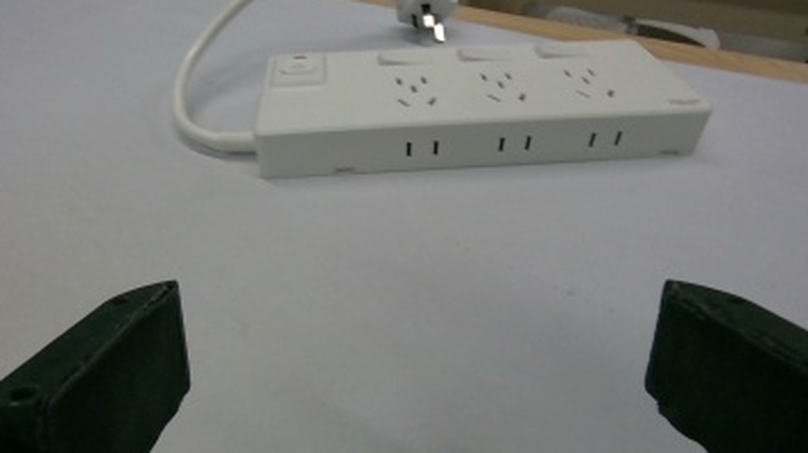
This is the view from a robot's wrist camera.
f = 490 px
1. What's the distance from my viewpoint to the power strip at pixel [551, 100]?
234 mm
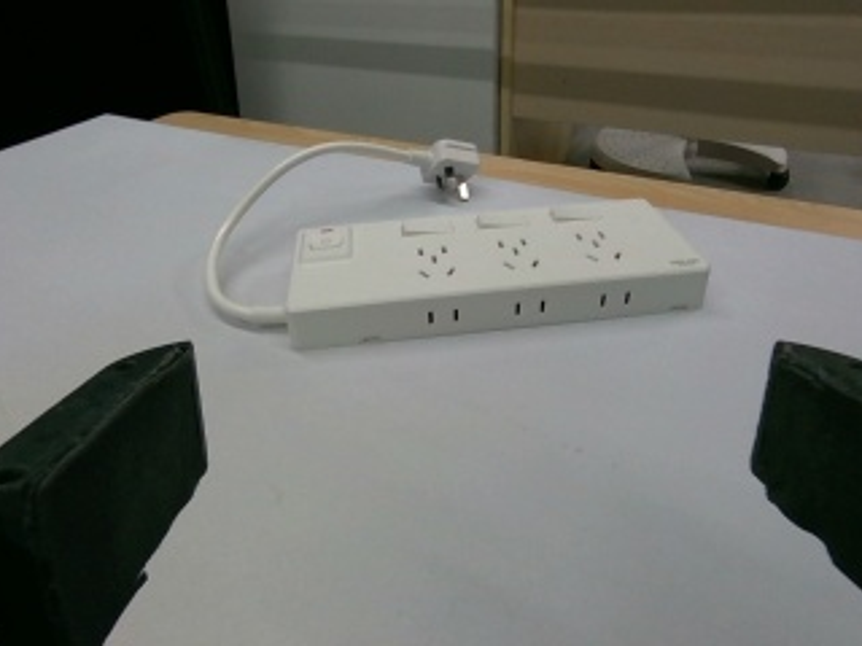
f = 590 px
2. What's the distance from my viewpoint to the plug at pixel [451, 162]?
411 mm
